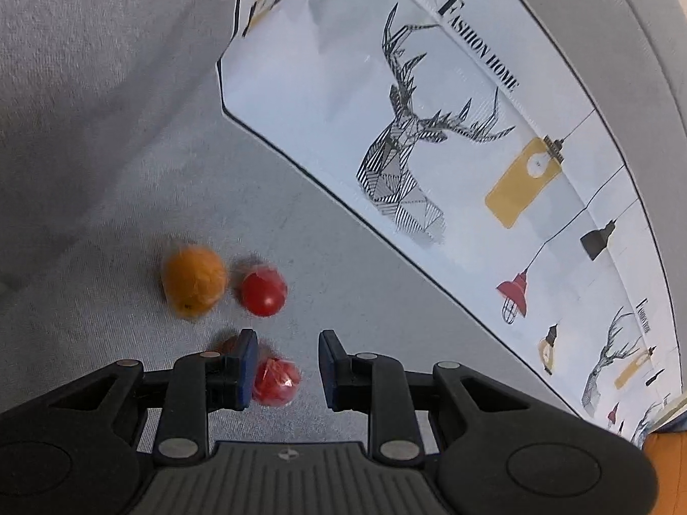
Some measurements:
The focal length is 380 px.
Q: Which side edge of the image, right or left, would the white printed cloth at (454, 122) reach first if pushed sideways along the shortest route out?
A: right
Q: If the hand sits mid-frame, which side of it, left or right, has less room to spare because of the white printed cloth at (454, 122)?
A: right
